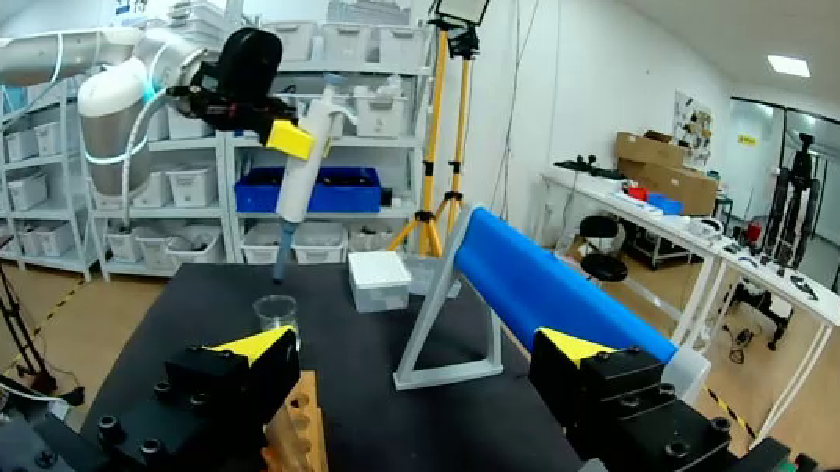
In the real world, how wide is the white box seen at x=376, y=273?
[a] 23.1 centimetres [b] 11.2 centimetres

[b]

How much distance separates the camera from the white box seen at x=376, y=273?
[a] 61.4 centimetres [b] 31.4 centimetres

[a]

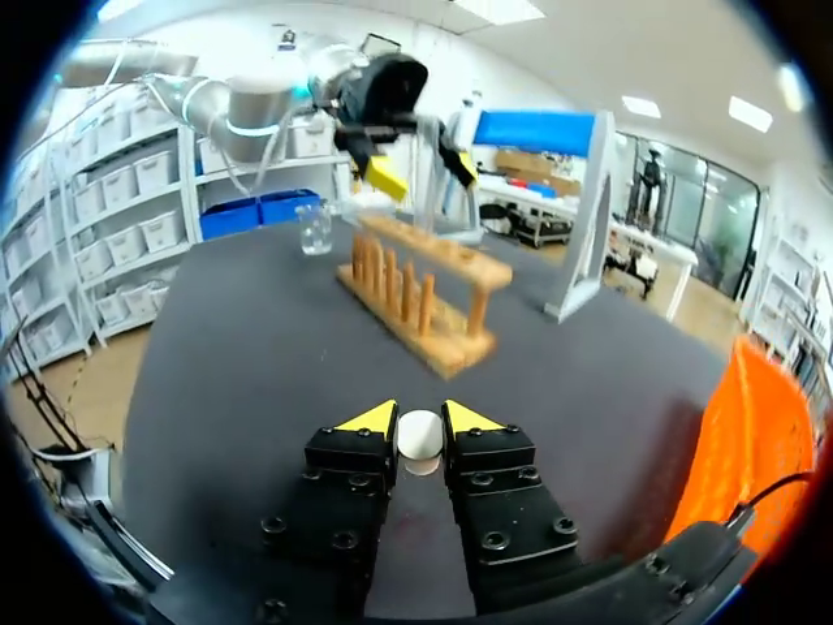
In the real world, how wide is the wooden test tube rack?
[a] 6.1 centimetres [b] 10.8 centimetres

[b]

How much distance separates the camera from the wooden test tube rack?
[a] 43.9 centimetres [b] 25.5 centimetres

[b]

